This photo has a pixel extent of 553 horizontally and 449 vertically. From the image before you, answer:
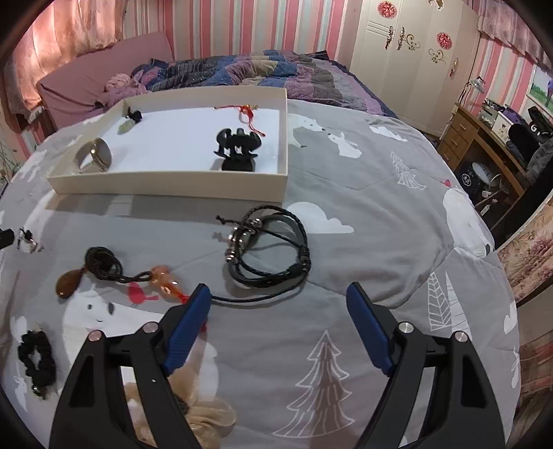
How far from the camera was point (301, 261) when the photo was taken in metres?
0.156

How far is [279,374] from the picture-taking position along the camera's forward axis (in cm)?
11.2

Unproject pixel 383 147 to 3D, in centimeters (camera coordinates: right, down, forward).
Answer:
(16.1, -12.0, 27.8)

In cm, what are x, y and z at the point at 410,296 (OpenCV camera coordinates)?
(11.5, 6.0, 15.0)

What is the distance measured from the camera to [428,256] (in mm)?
173

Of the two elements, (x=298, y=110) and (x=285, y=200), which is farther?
(x=298, y=110)

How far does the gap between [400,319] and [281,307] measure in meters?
0.098

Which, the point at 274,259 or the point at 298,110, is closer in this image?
the point at 274,259

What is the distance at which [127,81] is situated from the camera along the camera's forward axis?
1.140 m

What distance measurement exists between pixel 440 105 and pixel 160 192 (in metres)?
3.004

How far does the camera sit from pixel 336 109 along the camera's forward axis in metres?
0.347

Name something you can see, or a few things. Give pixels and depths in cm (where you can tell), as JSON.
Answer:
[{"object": "wooden desk", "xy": [484, 152]}, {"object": "rumpled patchwork quilt", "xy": [242, 73], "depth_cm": 99.2}, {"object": "amber teardrop pendant", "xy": [69, 282]}, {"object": "black scrunchie", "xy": [36, 359]}, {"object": "white wardrobe", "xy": [415, 59]}, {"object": "beige scrunchie", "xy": [204, 418]}]

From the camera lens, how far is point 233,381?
4.22 inches

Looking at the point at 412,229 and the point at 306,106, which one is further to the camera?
the point at 306,106

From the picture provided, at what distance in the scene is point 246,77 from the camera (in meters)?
1.041

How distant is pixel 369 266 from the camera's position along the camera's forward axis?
0.536 ft

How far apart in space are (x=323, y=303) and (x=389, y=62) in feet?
8.247

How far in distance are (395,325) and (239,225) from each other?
12.6 centimetres
